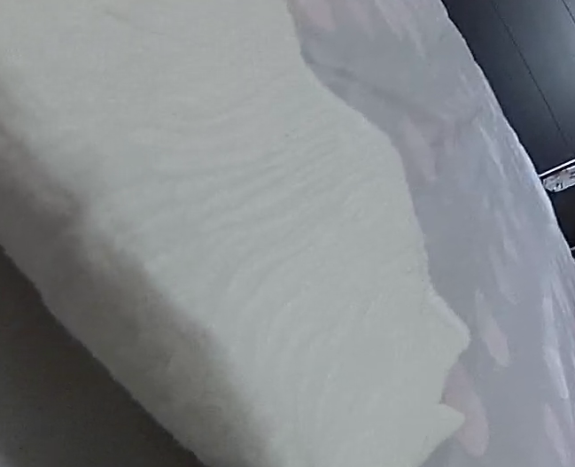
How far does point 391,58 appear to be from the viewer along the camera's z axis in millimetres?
626

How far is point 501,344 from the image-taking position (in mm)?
533

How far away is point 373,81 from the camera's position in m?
0.526

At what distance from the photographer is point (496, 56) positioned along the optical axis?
2350mm

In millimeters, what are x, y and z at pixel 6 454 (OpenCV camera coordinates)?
(-60, 44, 126)

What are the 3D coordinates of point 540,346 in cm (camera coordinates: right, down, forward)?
(27.6, 11.8, 68.3)

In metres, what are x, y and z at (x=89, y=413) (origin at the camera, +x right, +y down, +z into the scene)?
(-0.047, 0.041, 0.147)

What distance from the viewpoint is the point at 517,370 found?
54.5cm

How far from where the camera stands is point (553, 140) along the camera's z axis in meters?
2.354

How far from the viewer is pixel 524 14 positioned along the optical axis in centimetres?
227.5

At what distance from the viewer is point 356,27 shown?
0.561 m

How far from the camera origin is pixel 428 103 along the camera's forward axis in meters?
0.680
